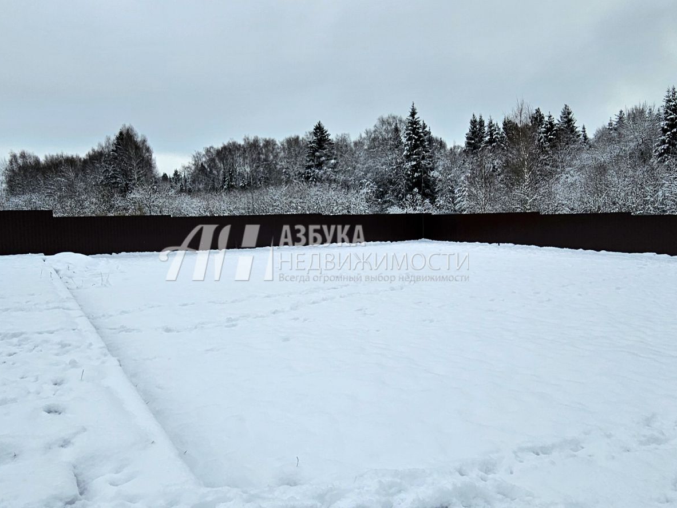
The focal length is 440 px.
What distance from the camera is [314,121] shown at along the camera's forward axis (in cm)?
3278

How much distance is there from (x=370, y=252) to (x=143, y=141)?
32995 mm

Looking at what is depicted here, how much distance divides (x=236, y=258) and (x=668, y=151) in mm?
27887

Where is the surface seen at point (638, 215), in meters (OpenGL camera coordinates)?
(8.61, 1.12, -13.37)

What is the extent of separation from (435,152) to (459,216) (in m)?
19.1

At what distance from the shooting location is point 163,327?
513 centimetres

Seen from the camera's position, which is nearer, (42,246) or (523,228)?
(42,246)

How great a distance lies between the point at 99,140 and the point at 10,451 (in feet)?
158

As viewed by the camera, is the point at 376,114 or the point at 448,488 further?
the point at 376,114

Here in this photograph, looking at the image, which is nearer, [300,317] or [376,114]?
[300,317]

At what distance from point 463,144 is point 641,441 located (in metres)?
43.0

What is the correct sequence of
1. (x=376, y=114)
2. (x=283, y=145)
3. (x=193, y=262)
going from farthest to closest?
(x=283, y=145)
(x=376, y=114)
(x=193, y=262)

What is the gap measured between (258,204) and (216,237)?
8.04 m

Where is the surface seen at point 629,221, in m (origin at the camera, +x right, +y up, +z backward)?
(8.48, 0.97, -13.59)

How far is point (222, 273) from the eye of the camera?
32.1 ft

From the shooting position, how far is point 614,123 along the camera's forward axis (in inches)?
1550

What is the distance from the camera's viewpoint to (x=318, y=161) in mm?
33580

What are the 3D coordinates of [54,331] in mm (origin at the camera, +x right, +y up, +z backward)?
(-2924, -788, -4400)

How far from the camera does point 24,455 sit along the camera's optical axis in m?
2.08

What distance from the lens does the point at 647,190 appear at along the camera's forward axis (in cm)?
1669

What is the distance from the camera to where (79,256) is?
11.7 m

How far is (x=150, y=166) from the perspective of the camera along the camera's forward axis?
37.5 m

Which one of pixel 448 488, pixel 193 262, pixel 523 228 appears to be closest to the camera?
pixel 448 488
